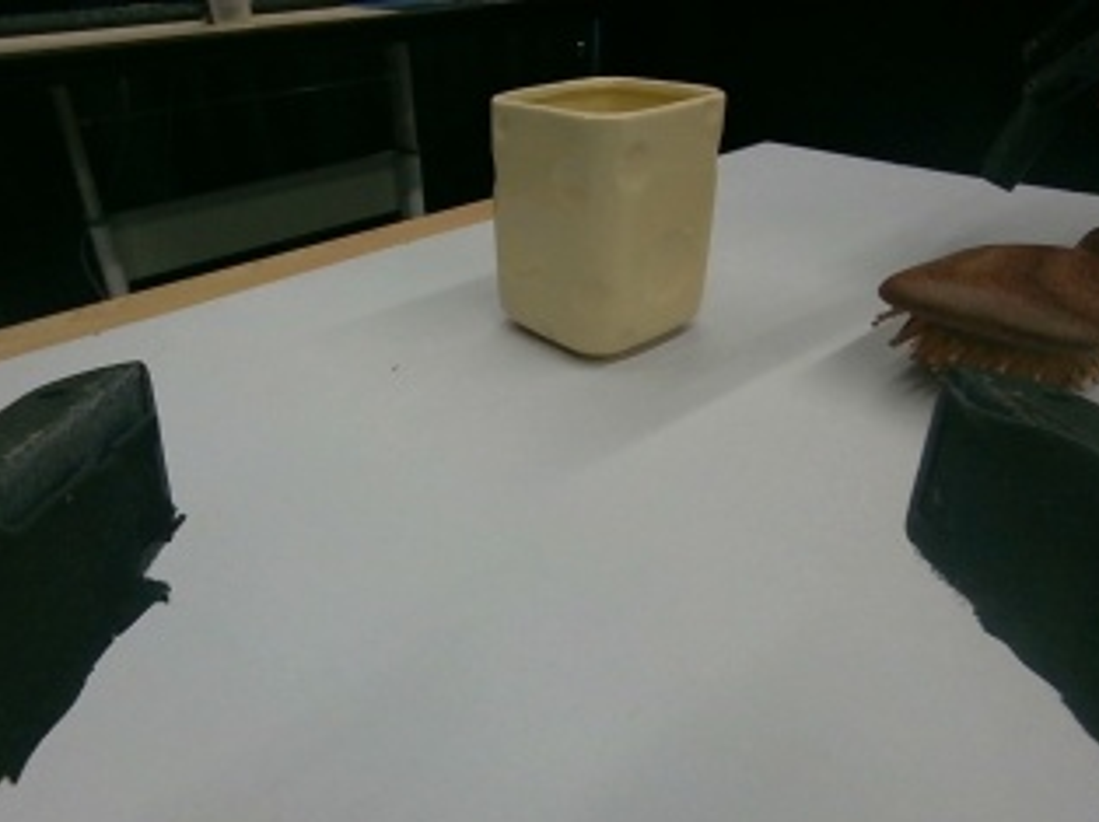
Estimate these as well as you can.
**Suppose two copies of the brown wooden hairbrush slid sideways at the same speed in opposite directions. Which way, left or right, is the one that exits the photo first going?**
Right.

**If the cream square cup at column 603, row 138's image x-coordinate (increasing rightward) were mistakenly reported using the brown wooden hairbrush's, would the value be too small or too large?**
Too large.

